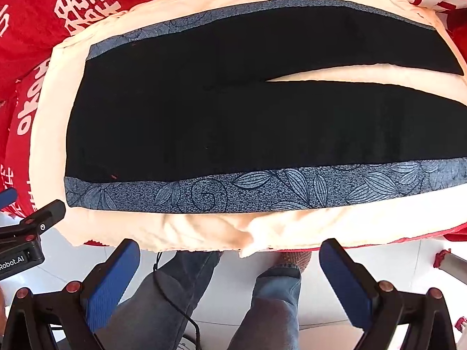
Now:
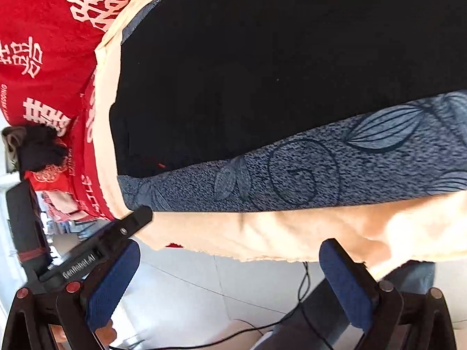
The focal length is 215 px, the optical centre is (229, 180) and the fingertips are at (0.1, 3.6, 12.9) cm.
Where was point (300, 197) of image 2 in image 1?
[206, 206]
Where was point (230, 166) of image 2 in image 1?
[169, 186]
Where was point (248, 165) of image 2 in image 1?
[180, 187]
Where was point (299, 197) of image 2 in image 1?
[205, 206]
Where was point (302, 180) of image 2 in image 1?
[208, 198]
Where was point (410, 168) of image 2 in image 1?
[262, 198]
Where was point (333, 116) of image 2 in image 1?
[229, 170]
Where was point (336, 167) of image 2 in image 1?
[226, 194]
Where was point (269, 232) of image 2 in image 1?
[181, 229]
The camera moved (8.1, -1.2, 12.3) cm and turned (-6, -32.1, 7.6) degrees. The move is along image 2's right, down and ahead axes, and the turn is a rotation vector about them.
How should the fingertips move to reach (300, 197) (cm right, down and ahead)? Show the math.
Same point in image 1: (206, 206)
Lens distortion: too large to triangulate
Estimated depth ≈ 13.8 cm
Right of the camera = (x − centre x) × depth / focal length = (300 − 229) × 13.8 / 215 = 4.6 cm
Down from the camera = (y − centre y) × depth / focal length = (197 − 180) × 13.8 / 215 = 1.1 cm
From the fingertips = (right, down, depth) − fingertips = (4.6, 1.1, 13.8) − (0.1, 3.6, 12.9) = (4.5, -2.5, 0.9) cm
Would closing now pinch that exact spot? no
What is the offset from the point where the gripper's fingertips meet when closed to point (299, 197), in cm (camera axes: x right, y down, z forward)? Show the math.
Same point in image 1: (205, 206)
Lens distortion: too large to triangulate
Estimated depth ≈ 13.9 cm
Right of the camera ≈ 4.7 cm
Down from the camera ≈ 1.2 cm
From the fingertips = (right, down, depth) − fingertips = (4.7, 1.2, 13.9) − (0.1, 3.6, 12.9) = (4.6, -2.4, 1.0) cm
Would closing now pinch that exact spot? no
